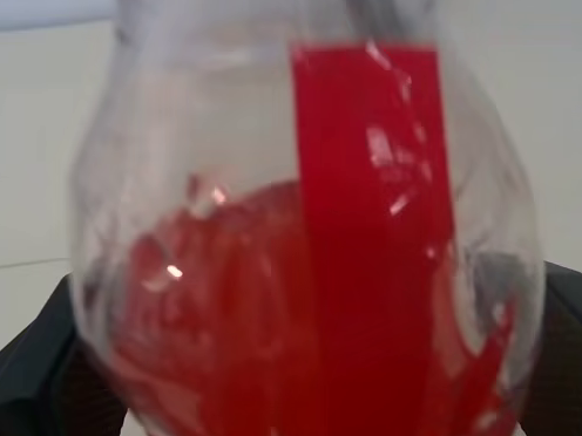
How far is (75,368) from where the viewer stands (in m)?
0.063

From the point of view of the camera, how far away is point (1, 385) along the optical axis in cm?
5.8

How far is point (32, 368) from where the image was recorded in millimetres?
59

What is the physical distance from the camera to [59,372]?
2.39 inches

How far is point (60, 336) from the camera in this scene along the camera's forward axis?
0.064 m
